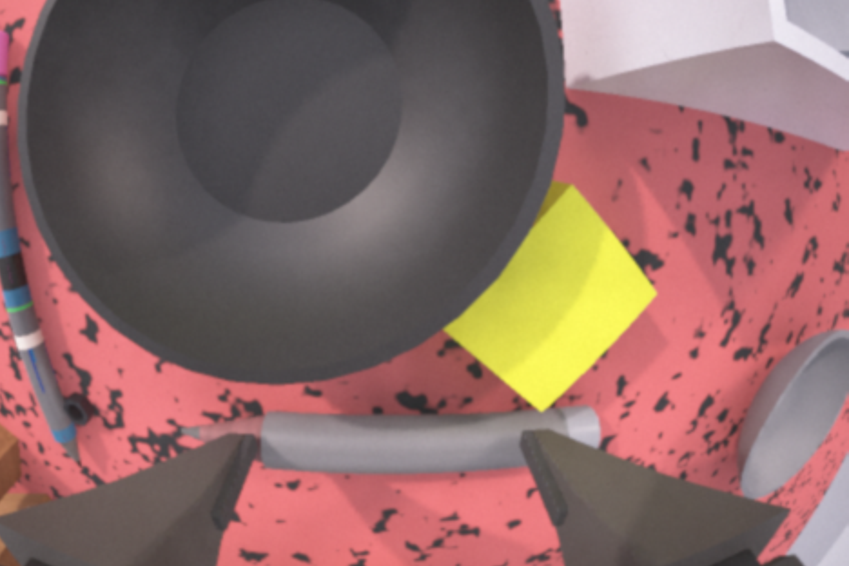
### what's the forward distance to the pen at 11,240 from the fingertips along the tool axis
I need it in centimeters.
0.7cm.

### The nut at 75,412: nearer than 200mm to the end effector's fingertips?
Yes.

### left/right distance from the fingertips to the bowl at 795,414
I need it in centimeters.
Looks like 18.7cm to the right.

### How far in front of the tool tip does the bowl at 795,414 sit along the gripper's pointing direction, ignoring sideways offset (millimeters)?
About 15mm along the axis.

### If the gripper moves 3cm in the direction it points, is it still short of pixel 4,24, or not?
No.

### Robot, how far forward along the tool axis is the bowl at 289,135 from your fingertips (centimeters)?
Looks like 1.1cm.

